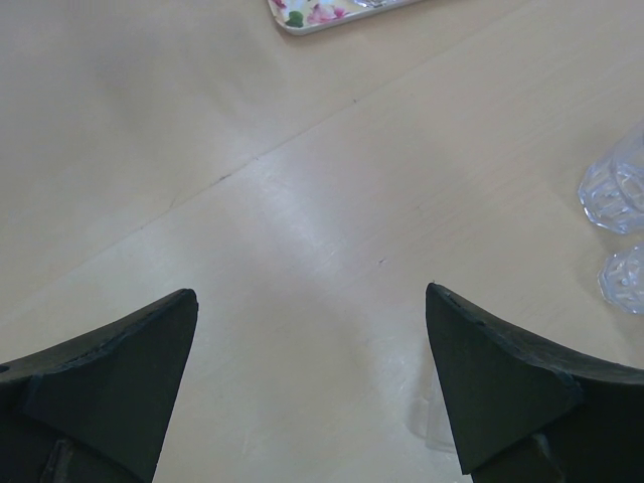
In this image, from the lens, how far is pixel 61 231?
349 millimetres

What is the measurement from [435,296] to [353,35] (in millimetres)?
331

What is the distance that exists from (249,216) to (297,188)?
0.160ft

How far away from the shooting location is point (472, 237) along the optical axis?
333 millimetres

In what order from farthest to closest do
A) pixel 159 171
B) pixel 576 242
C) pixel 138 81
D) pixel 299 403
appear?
1. pixel 138 81
2. pixel 159 171
3. pixel 576 242
4. pixel 299 403

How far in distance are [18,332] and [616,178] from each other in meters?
0.491

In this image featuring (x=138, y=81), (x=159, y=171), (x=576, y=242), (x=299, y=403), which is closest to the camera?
(x=299, y=403)

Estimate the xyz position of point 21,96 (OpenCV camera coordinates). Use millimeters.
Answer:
(-295, -145, 383)

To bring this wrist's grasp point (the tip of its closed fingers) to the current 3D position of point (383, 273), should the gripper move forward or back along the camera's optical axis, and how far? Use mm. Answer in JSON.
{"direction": "forward", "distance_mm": 180}

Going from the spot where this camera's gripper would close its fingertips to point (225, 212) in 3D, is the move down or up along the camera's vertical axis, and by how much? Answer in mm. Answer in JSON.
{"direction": "up", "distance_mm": 47}

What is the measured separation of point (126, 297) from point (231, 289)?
9.0cm

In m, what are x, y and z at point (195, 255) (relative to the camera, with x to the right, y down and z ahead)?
(-0.109, 0.009, 0.339)

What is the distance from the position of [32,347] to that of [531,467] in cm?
38.0

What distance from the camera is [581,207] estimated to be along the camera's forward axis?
1.101 feet

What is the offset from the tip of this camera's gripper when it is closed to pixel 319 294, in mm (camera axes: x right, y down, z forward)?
(2, 22, 178)

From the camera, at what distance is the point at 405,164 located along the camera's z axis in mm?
351

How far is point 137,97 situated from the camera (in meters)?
0.378

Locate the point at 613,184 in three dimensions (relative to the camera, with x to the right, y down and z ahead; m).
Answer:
(0.220, -0.046, 0.299)

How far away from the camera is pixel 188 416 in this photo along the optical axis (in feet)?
1.015

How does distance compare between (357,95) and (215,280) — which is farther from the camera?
(357,95)

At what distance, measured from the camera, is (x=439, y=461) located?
29.5 centimetres

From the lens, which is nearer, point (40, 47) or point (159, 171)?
point (159, 171)

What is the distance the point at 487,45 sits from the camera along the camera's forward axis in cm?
37.6

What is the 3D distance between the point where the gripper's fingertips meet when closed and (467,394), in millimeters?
65

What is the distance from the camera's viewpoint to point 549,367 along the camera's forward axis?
0.236 ft

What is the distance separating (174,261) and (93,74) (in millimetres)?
211

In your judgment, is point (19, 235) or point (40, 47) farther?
point (40, 47)
